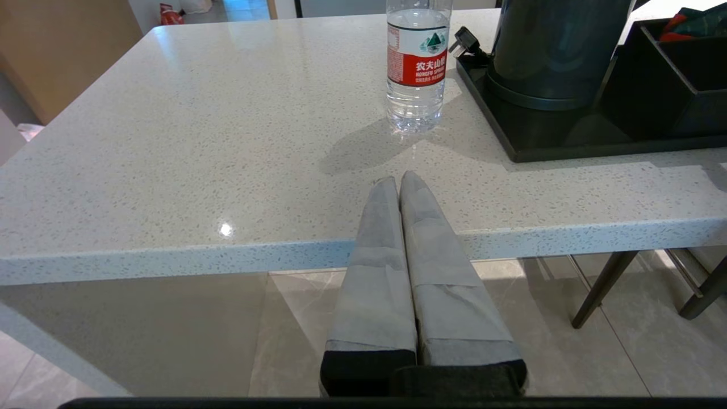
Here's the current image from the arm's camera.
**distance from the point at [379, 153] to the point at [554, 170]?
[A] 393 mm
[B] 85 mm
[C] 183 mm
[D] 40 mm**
C

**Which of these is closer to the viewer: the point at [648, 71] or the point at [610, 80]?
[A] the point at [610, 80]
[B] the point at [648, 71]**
B

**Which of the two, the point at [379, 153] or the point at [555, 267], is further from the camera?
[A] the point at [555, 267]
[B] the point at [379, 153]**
A

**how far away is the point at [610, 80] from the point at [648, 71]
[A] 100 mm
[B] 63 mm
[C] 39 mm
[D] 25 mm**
B

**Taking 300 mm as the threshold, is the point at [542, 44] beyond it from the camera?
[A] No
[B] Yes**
B

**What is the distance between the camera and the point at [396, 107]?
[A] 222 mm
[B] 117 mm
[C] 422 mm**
C

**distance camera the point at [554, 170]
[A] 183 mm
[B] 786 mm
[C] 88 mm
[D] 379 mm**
D

